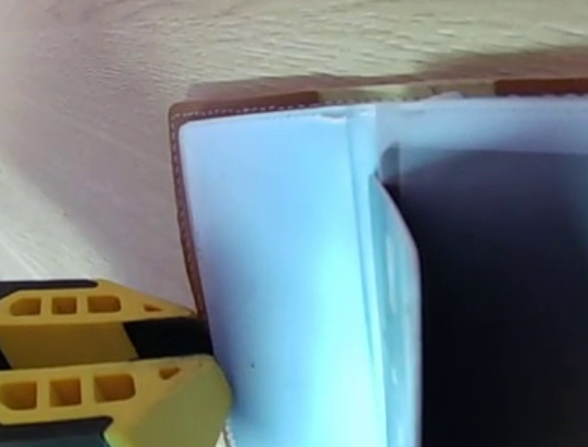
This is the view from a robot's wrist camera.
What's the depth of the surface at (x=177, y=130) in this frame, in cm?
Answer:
Around 17.3 cm.
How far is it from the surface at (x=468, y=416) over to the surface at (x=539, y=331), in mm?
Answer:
approx 23 mm
